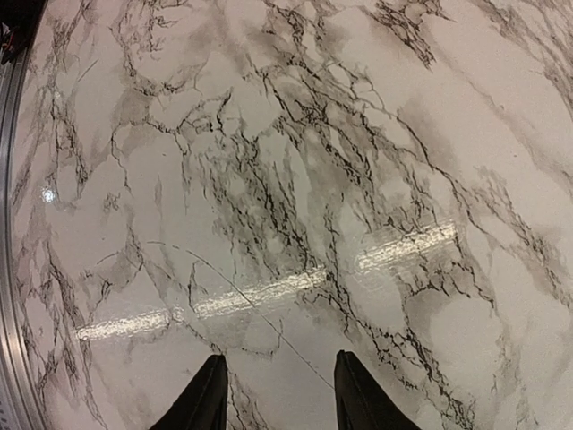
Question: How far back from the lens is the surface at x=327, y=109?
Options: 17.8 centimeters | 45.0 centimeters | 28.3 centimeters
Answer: 17.8 centimeters

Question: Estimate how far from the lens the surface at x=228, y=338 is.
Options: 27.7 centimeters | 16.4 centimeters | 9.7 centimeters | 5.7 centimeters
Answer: 16.4 centimeters

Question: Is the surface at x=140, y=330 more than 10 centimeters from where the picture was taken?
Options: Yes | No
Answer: Yes

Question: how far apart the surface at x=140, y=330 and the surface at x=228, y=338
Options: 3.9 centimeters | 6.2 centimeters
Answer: 6.2 centimeters

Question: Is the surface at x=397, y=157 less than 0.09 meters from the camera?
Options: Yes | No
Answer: No

